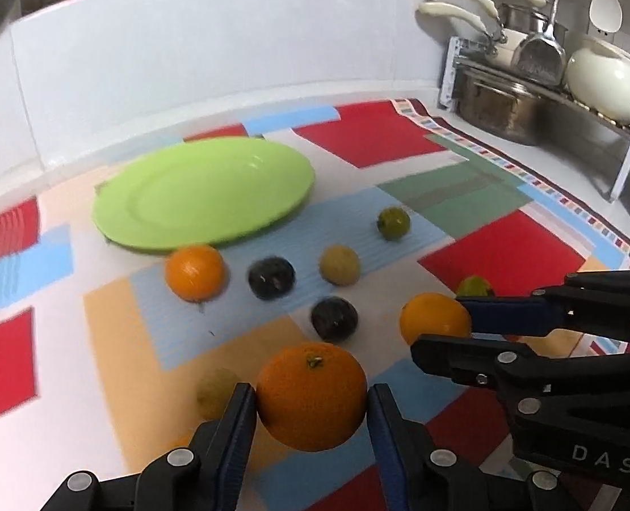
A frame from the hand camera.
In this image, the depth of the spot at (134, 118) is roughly 38.3 centimetres.
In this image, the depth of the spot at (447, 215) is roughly 32.4 centimetres.
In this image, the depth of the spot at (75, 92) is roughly 31.4 centimetres.
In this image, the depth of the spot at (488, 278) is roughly 25.5 centimetres.
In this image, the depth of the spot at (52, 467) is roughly 12.4 centimetres.
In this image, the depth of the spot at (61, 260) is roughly 26.0 centimetres.
